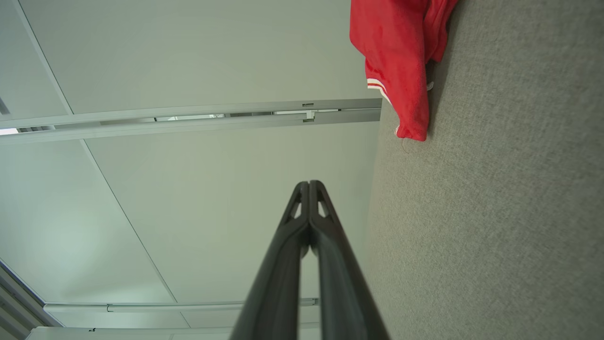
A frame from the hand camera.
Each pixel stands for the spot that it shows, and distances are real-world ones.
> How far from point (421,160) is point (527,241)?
9.8 centimeters
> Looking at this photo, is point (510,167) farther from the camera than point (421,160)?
no
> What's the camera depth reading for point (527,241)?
12.0 centimeters
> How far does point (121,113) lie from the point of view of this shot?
57.0 centimeters
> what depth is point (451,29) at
15.8 centimeters
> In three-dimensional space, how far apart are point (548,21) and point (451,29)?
6.6 centimeters
